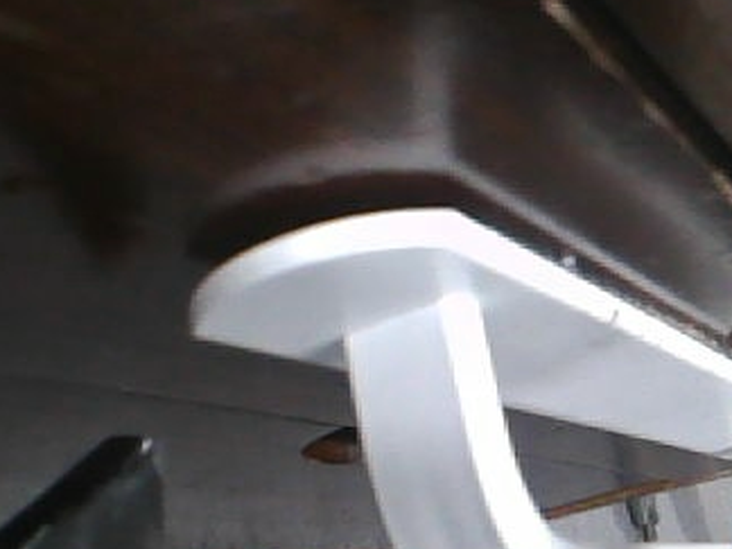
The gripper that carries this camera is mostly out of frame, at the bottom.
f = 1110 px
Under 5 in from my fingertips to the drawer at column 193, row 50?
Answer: Yes
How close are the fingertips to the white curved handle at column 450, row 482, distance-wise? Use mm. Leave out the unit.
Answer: 10
